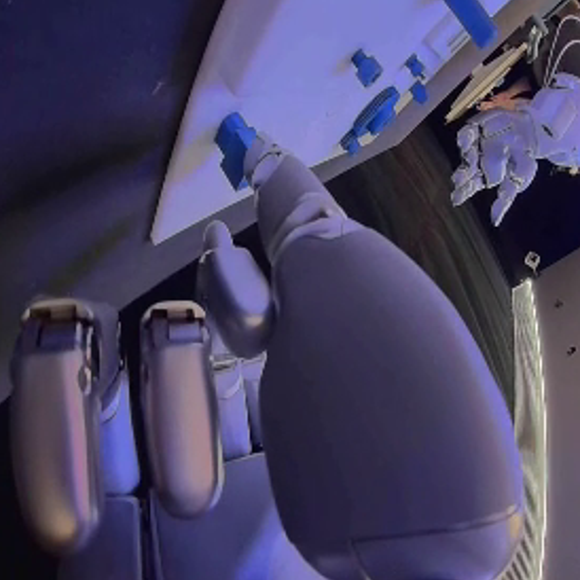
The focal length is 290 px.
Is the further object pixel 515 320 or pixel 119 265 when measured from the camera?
pixel 515 320

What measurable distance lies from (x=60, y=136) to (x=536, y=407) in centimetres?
231.5

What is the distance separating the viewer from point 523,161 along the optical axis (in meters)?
0.29

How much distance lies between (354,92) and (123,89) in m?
0.19

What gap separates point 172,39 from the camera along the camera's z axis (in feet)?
0.26

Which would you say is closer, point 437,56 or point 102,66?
point 102,66

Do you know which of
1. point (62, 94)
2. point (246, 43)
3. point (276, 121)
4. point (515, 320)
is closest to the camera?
point (62, 94)

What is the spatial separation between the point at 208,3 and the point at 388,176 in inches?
54.71

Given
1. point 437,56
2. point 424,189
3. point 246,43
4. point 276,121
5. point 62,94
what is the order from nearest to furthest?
point 62,94, point 246,43, point 276,121, point 437,56, point 424,189

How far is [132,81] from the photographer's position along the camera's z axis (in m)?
0.08

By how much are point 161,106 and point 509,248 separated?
3554 mm

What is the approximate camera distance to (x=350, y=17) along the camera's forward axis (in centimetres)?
10.5

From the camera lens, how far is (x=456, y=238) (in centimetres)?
172.7

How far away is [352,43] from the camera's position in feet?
0.42

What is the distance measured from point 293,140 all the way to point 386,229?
984 millimetres

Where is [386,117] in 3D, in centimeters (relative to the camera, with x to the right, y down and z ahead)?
(10.2, -14.6, 27.1)

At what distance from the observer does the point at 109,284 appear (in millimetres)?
195

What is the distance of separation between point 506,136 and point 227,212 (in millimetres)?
381

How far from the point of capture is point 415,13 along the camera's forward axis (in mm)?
135

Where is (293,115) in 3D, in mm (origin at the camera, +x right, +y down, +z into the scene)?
(2, -94, 178)

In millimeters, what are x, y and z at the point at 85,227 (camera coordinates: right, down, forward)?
(-105, -25, 124)

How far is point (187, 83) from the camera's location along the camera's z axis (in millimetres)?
103

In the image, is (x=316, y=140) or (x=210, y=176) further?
(x=316, y=140)
